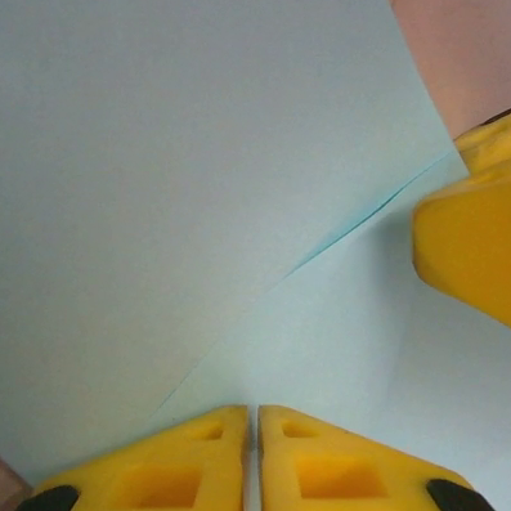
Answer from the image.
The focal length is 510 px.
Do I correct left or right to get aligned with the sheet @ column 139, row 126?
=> left
